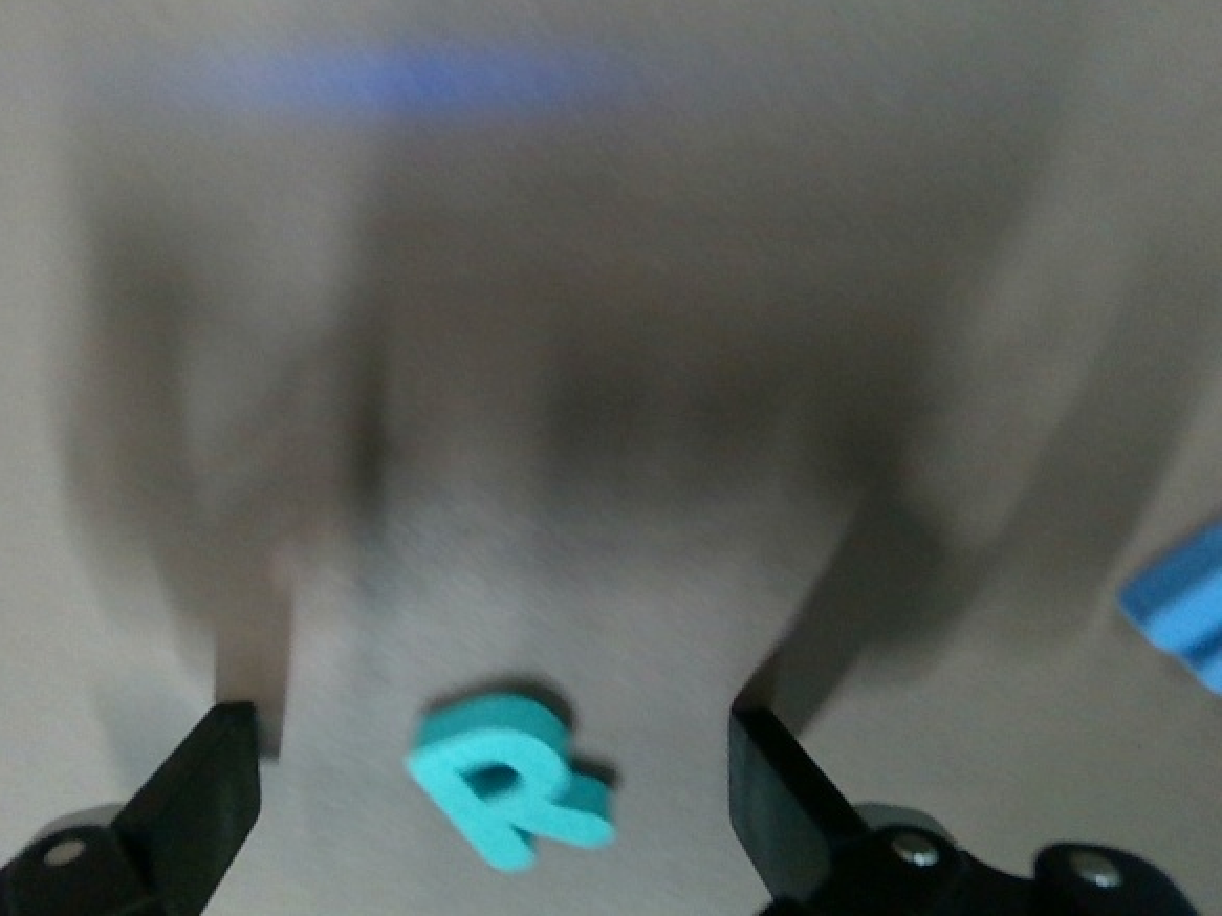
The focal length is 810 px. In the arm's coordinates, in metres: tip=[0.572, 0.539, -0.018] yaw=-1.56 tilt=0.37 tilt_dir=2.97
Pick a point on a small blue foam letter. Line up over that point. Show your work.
Small blue foam letter: at (489, 757)
Spot straight below the gripper: (502, 711)
Error right in the image ~ 0.002 m
Error up in the image ~ 0.022 m (measured parallel to the ground, though from here the point appears below the landing spot)
Image right, in the arm's axes = (cos(yaw), sin(yaw)) = (cos(-1.56), sin(-1.56)) = (0.011, -1.000)
Image up, in the arm's axes = (-sin(yaw), cos(yaw)) = (1.000, 0.011)
Move = error right * image right + error up * image up = 0.002 * (0.011, -1.000) + 0.022 * (1.000, 0.011) = (0.022, -0.002) m
New position = tip + move = (0.572, 0.539) + (0.022, -0.002) = (0.594, 0.537) m
Length of the move = sqrt(0.022**2 + (-0.002)**2) = 0.022 m
Already lined up (within 0.02 m)? 0.022 >= 0.02, so no
